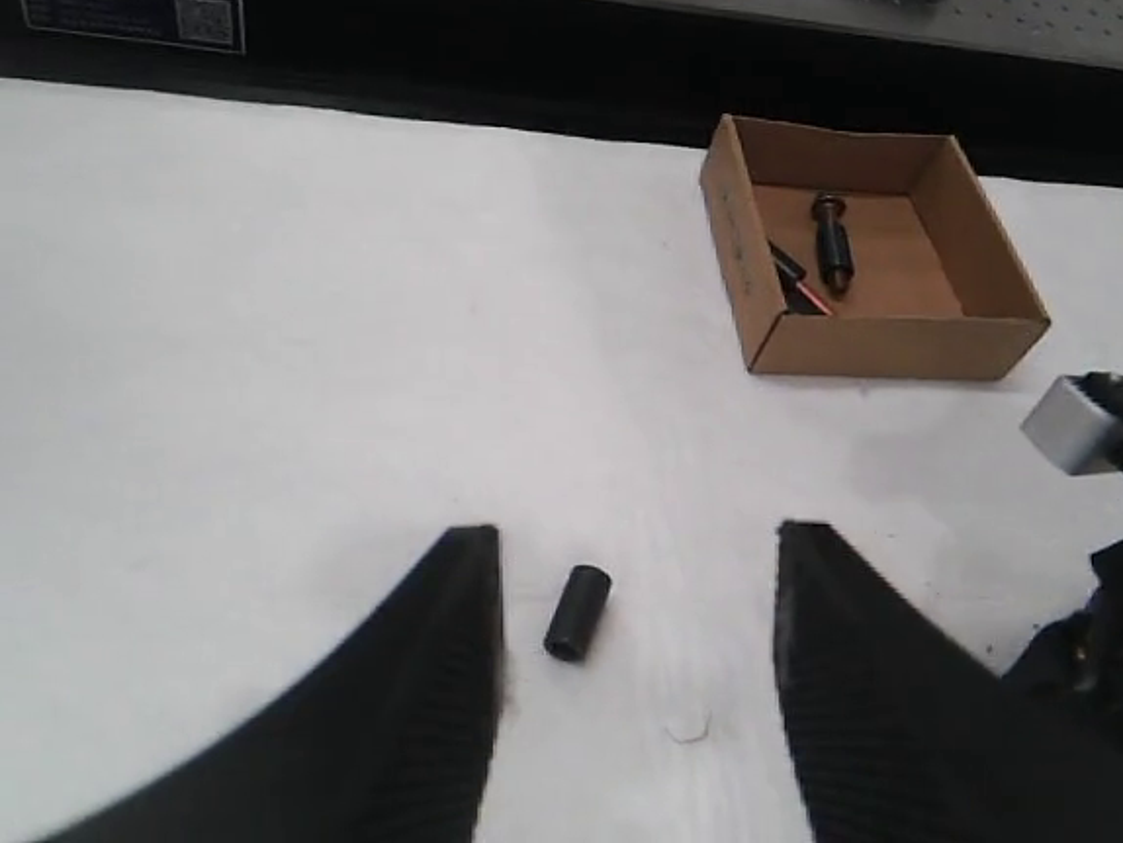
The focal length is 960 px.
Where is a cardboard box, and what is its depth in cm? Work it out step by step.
Pixel: (871, 323)
Endpoints: (714, 244), (1015, 254)
Size in the image = √((1015 − 714)² + (254 − 244)²) = 301 px
Actual size ≈ 16.2 cm
Depth = focal length × actual size / size in the image = 960 × 16.2 / 301 = 51.7 cm
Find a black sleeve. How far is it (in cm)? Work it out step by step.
Pixel: (578, 611)
Endpoints: (560, 659), (597, 568)
Size in the image = √((597 − 560)² + (659 − 568)²) = 98 px
Actual size ≈ 3.7 cm
Depth = focal length × actual size / size in the image = 960 × 3.7 / 98 = 36.2 cm
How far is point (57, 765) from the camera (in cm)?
31.7
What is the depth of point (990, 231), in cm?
54.0
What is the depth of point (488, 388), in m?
0.452
